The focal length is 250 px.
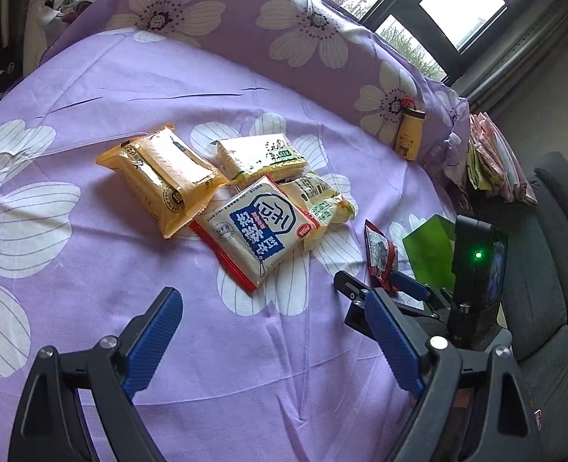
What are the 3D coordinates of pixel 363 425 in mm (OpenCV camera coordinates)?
(72, 174, 165)

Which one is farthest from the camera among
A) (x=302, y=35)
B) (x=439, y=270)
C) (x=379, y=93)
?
(x=379, y=93)

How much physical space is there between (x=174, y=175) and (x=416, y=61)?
1584 millimetres

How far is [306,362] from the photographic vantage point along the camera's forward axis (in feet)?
0.591

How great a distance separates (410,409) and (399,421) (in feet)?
0.072

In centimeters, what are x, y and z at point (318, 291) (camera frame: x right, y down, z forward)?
(3.2, 5.6, 22.6)

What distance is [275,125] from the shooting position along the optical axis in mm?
317

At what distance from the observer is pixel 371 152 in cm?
47.5

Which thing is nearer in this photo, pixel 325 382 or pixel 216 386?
pixel 216 386

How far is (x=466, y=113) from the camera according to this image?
1.910ft

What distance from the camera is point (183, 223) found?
0.171m

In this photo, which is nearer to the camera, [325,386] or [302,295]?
[325,386]

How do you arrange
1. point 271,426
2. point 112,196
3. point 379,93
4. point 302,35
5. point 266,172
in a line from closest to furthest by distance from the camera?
1. point 271,426
2. point 112,196
3. point 266,172
4. point 302,35
5. point 379,93

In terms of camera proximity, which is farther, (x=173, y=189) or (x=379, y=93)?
(x=379, y=93)

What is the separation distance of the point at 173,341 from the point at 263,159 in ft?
0.632

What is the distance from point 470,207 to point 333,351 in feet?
2.673

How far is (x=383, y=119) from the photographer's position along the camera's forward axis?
57.8cm

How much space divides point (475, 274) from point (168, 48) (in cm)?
48.5

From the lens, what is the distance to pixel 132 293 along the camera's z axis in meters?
0.139

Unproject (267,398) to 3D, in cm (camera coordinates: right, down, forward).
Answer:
(-1.1, 11.8, 14.8)

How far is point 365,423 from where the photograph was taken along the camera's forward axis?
167 mm

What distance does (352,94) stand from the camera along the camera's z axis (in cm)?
51.7

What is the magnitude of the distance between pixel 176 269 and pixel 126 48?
0.346 m
